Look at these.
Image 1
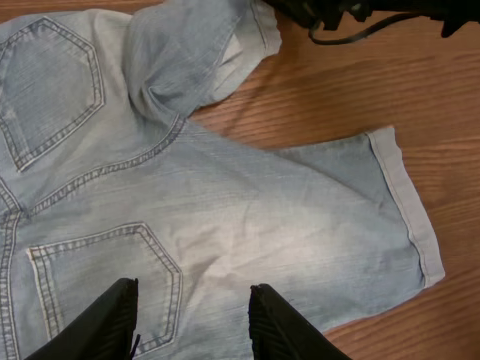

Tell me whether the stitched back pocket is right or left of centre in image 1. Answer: Left.
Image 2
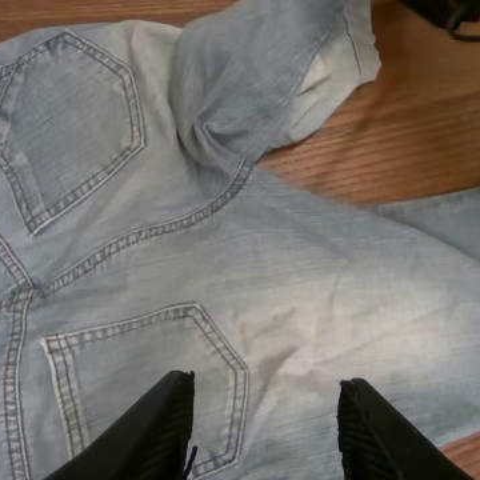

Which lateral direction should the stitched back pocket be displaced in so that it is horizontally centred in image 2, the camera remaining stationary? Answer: Right.
